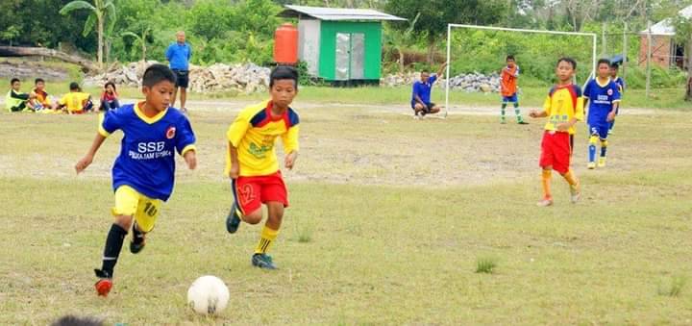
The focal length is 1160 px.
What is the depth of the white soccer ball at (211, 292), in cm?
672.7
